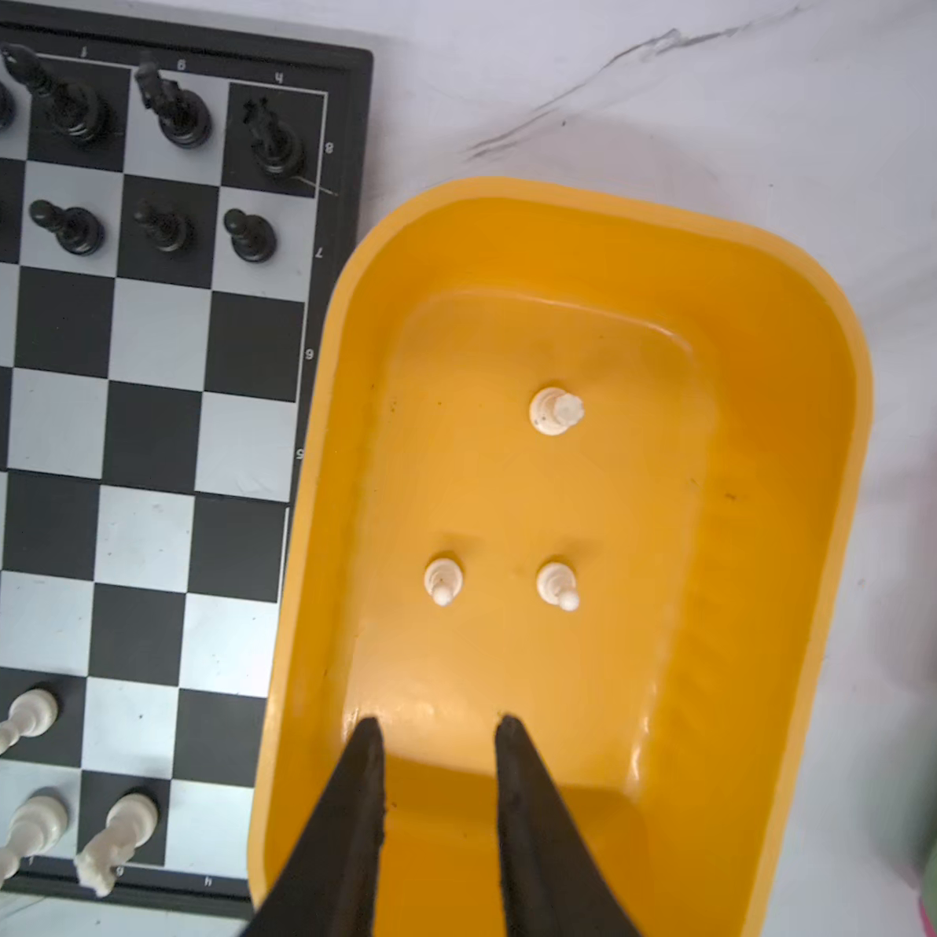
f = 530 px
Horizontally in the image, the yellow plastic tray at x=513, y=286 is, relative to the pawn at x=251, y=230, to the right.
Gripper direction (vertical, image) to get closer to the yellow plastic tray at x=513, y=286: up.
